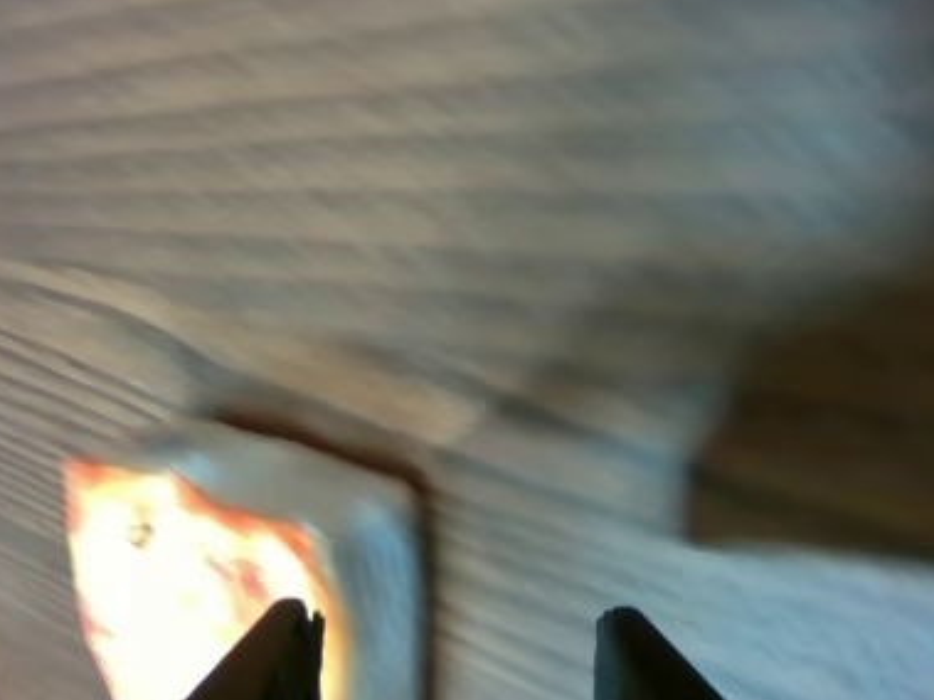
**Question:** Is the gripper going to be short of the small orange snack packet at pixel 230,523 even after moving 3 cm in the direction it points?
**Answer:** No

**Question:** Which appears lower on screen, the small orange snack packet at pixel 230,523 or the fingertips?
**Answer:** In the photo, the fingertips appear lower than the small orange snack packet at pixel 230,523.

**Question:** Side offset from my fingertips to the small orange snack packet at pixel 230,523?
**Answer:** That's 34 mm left.

